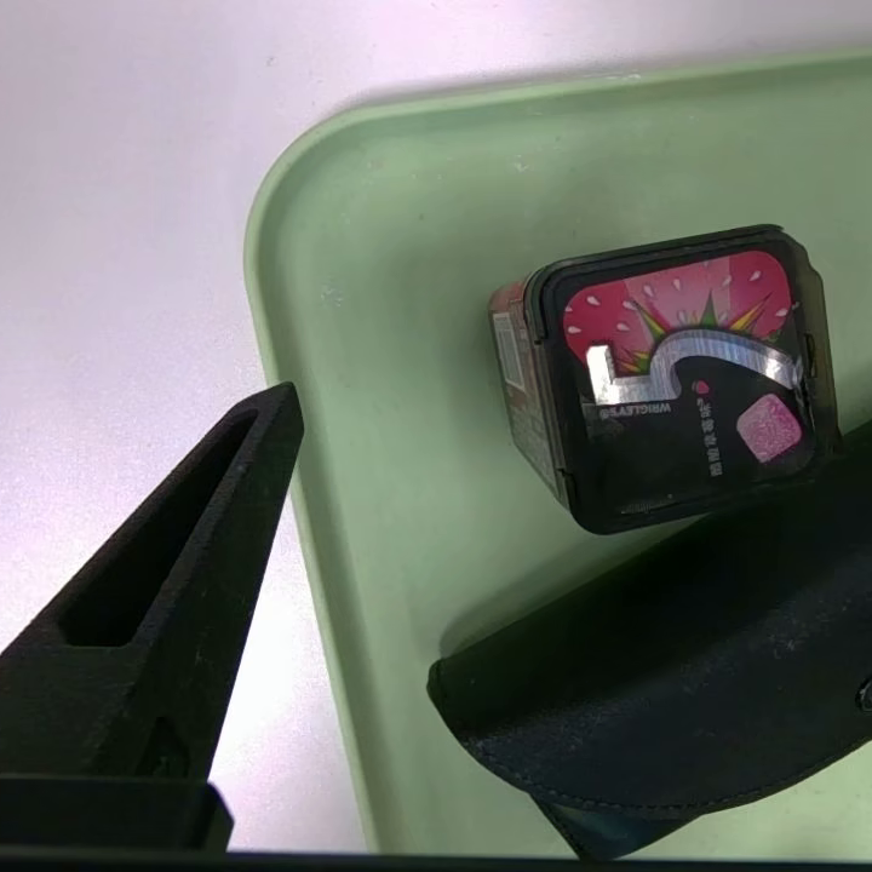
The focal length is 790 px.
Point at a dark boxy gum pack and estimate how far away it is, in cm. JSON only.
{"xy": [661, 337], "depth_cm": 11.5}
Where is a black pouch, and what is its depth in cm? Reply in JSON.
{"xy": [694, 682], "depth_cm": 16.8}
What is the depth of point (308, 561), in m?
0.191
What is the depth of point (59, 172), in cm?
17.4
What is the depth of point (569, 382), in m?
0.114
